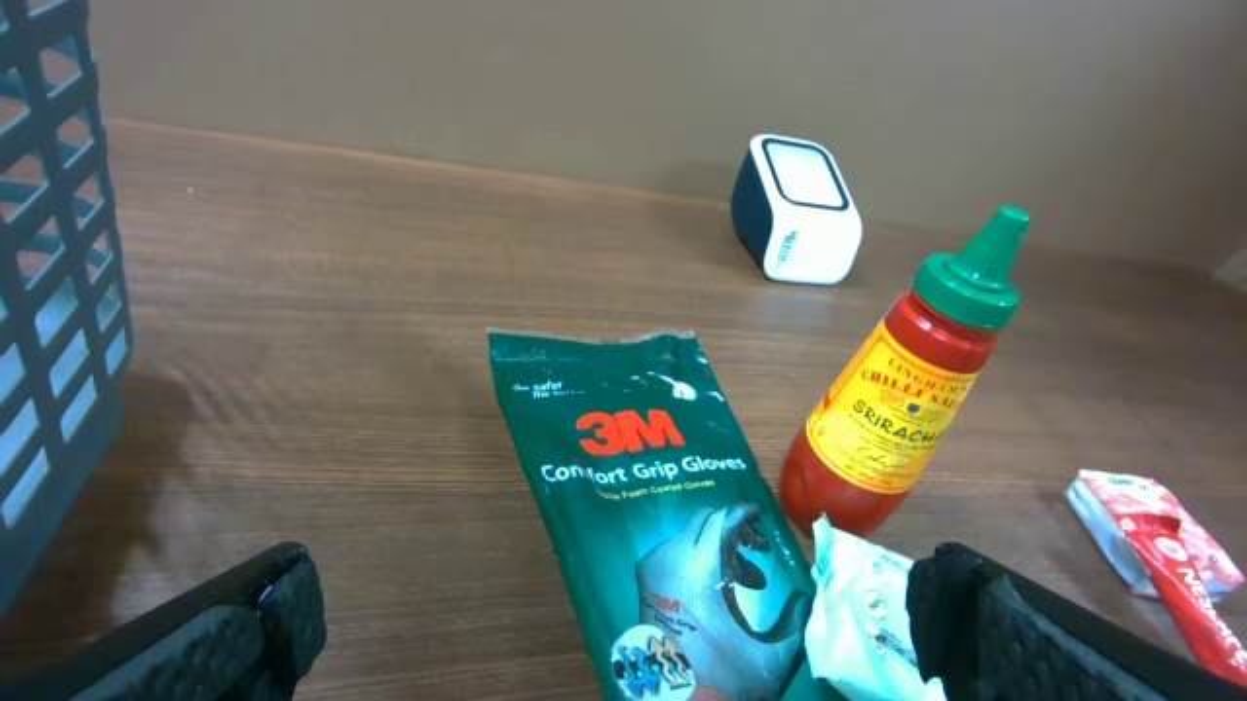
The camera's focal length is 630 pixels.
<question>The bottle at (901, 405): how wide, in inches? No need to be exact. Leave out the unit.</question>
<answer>2</answer>
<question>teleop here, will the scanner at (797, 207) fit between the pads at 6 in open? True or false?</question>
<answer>true</answer>
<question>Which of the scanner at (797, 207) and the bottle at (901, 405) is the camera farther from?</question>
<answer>scanner</answer>
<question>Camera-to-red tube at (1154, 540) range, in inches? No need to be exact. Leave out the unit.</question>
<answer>14</answer>
